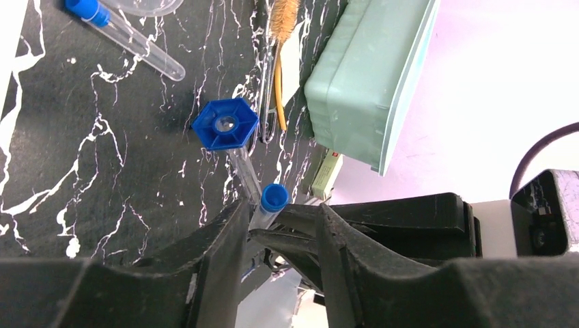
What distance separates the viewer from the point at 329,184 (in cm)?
68.9

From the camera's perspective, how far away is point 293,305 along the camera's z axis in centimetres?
89.9

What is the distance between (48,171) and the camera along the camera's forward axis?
0.163m

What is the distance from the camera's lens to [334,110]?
0.445 metres

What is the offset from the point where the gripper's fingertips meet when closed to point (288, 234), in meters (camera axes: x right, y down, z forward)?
(0.005, 0.024, 0.033)

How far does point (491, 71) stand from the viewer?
67.1 centimetres

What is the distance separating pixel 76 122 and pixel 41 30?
4.9 centimetres

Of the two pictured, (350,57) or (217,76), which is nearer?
(217,76)

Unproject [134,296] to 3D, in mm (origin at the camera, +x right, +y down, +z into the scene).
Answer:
(-22, 19, 43)

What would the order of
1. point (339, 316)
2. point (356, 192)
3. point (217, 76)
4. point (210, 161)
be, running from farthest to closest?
point (356, 192)
point (210, 161)
point (217, 76)
point (339, 316)

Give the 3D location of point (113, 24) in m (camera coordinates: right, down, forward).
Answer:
(-0.098, -0.081, 0.167)

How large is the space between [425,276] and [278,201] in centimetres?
11.2

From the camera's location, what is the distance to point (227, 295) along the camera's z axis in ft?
0.305

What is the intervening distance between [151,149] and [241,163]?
13.2cm

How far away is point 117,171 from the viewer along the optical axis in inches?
7.98

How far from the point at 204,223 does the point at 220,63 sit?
0.168m

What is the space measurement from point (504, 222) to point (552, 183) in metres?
0.040

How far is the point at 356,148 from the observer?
0.503 m

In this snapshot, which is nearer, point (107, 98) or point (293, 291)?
point (107, 98)

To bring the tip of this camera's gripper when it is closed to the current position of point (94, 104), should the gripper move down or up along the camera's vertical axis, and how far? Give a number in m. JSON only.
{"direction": "up", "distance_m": 0.055}

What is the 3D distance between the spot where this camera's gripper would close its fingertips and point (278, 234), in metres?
0.039

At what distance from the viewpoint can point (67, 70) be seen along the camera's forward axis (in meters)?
0.156

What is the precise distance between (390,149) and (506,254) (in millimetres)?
321

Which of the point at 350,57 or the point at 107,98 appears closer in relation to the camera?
the point at 107,98

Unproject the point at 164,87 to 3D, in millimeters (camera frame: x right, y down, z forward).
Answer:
(-89, -59, 218)

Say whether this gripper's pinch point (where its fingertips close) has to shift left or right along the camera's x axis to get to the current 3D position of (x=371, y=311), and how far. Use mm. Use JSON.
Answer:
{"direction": "right", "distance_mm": 19}

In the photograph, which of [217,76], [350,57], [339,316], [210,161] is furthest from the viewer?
[350,57]
